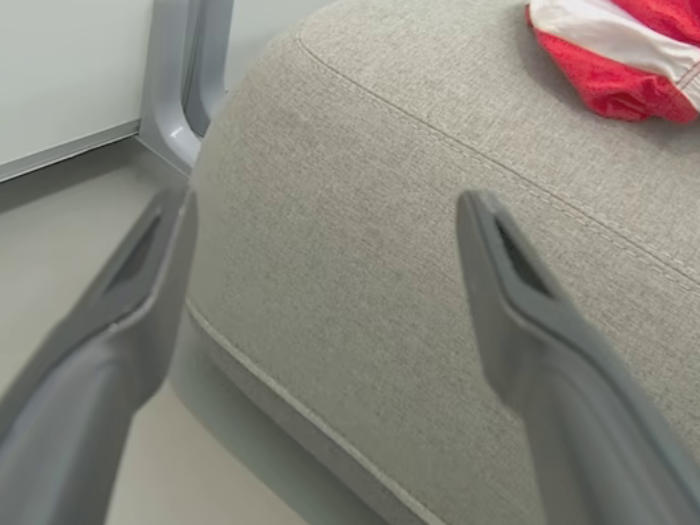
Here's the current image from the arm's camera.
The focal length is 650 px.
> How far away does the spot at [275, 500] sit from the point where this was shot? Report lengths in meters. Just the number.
0.516
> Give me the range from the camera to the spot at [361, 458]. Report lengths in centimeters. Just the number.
43.1
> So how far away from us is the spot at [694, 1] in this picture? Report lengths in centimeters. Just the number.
31.5
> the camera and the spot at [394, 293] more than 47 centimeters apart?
No.
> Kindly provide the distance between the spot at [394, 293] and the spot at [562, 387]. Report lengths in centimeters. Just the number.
27.9
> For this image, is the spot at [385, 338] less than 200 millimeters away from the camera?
No.
